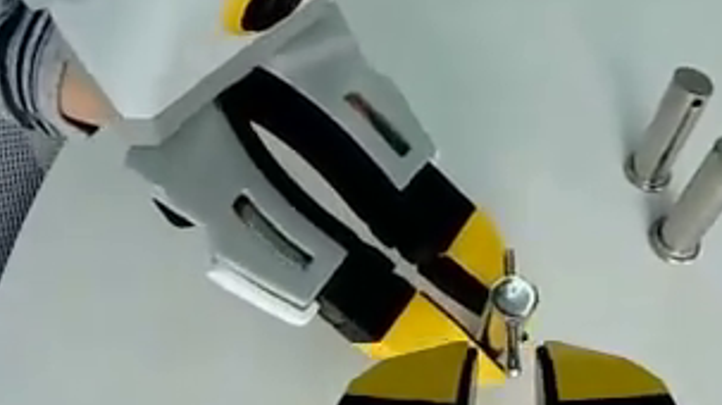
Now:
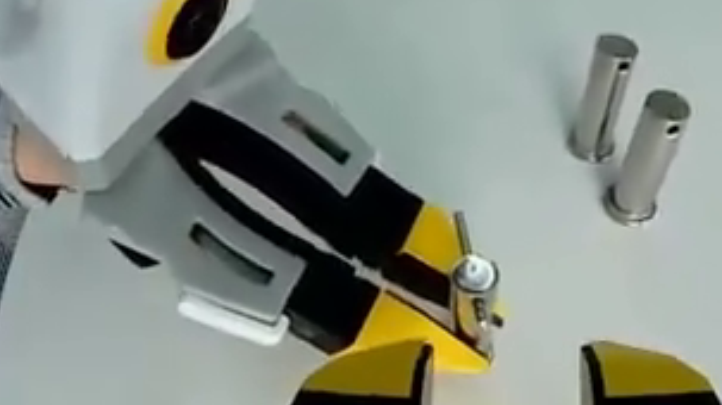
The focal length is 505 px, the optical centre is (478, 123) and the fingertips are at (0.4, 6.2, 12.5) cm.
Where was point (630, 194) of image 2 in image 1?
[677, 231]
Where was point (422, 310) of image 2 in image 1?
[453, 316]
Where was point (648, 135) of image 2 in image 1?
[710, 179]
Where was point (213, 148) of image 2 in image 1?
[271, 119]
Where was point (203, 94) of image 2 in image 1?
[271, 61]
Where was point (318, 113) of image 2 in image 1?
[384, 100]
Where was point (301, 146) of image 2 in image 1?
[362, 130]
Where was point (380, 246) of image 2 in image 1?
[423, 244]
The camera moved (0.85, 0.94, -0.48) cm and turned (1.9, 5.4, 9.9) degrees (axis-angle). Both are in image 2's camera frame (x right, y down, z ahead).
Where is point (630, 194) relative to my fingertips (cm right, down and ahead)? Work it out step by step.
Same point in image 1: (677, 231)
Lens distortion: too large to triangulate
Depth ≈ 21.8 cm
Right of the camera ≈ 6.8 cm
Down from the camera ≈ 3.2 cm
Offset = (right, down, depth) - fingertips = (6.8, 3.2, 21.8) - (0.4, 6.2, 12.5) = (6.4, -3.0, 9.3) cm
Between the fingers? no
